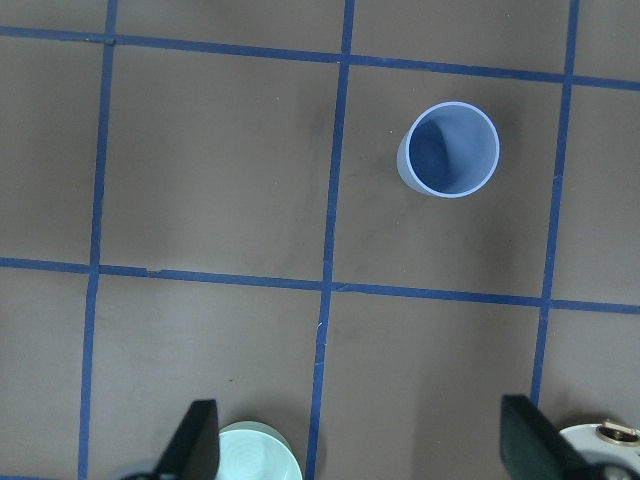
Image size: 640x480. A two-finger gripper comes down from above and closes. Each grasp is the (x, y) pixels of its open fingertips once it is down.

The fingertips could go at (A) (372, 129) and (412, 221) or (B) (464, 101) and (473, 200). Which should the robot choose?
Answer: B

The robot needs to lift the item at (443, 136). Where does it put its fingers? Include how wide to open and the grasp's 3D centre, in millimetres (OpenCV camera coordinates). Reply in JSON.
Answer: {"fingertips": [[424, 107], [462, 200]], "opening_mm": 90, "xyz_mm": [109, -77, 417]}

